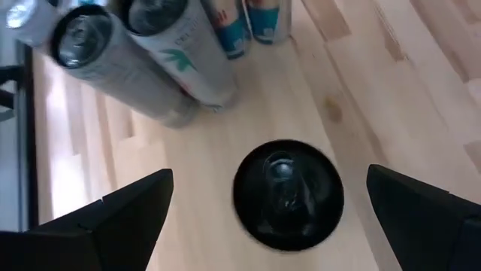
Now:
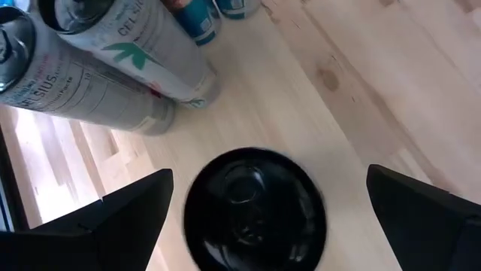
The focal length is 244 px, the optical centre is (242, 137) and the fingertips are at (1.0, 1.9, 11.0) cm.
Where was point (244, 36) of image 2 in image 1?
[268, 59]
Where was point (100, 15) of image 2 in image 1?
[164, 26]
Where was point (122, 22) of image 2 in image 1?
[179, 35]
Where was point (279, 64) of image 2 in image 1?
[293, 89]
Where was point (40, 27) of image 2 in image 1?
[116, 25]
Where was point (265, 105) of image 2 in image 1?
[274, 123]
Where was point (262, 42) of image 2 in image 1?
[283, 68]
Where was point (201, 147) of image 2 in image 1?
[210, 149]
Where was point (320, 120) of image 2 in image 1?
[318, 146]
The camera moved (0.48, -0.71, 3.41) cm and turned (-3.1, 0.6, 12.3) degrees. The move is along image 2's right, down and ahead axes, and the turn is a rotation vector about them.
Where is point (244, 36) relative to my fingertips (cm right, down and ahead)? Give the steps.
In image 1: (268, 59)
Lens distortion: small
Without the rotation = (268, 59) rotated by (3.1, -0.6, -12.3) degrees = (247, 41)
Parallax in y = 41 - 36 = 5 px, too small to triangulate
Depth ≈ 27.3 cm
Right of the camera = (x - centre x) * depth / focal length = (244 - 242) * 27.3 / 244 = 0.2 cm
Down from the camera = (y - centre y) * depth / focal length = (36 - 137) * 27.3 / 244 = -11.3 cm
From the fingertips = (right, down, depth) - fingertips = (0.2, -11.3, 27.3) - (1.0, 1.9, 11.0) = (-0.8, -13.2, 16.3) cm
Between the fingers? no
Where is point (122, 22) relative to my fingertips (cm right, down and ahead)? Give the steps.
In image 1: (179, 35)
Lens distortion: small
Without the rotation = (179, 35) rotated by (3.1, -0.6, -12.3) degrees = (153, 36)
Parallax in x = 153 - 122 = 31 px
Pixels from centre = 153 - 242 = -89 px
Depth = (focal length * move right - pixels from centre * move ahead) / parallax = (244 * 0.48 - (-89) * 3.41) / 31 = (117.12 - (-303.49)) / 31 = 420.61 / 31 = 13.6 cm
Right of the camera = (x - centre x) * depth / focal length = (122 - 242) * 13.6 / 244 = -6.7 cm
Down from the camera = (y - centre y) * depth / focal length = (22 - 137) * 13.6 / 244 = -6.4 cm
From the fingertips = (right, down, depth) - fingertips = (-6.7, -6.4, 13.6) - (1.0, 1.9, 11.0) = (-7.7, -8.3, 2.6) cm
Between the fingers? no
